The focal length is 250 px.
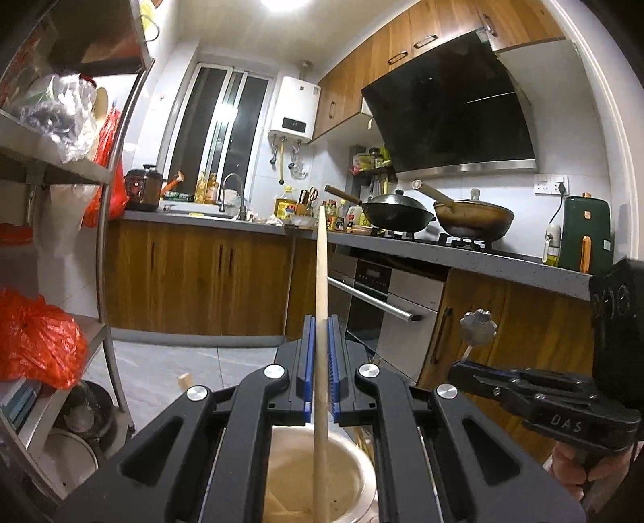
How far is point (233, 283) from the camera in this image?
135.6 cm

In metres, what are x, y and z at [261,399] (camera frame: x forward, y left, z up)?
(0.066, 0.017, -0.041)

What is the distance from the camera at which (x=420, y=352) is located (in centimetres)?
58.3

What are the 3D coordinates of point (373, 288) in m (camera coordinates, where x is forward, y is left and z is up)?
(0.793, -0.176, -0.079)

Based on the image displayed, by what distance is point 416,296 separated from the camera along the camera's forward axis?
0.622 metres

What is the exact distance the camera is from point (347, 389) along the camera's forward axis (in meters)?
0.073

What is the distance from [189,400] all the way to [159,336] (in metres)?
1.512

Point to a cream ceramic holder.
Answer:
[350, 479]

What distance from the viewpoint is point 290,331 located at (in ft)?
4.730

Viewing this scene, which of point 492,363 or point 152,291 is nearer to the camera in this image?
point 492,363

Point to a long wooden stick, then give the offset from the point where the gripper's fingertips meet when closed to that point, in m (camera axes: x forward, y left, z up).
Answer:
(321,306), offset (-0.002, -0.001, 0.013)

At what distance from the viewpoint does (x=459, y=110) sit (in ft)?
2.657

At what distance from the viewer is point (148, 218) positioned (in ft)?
3.532

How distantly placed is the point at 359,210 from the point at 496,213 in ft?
3.623

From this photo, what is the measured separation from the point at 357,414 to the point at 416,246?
0.598 meters

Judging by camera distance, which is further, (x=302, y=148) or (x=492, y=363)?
(x=302, y=148)

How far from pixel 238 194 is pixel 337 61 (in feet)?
4.503

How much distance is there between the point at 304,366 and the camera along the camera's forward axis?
3.28 inches

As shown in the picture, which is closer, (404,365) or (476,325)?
(476,325)
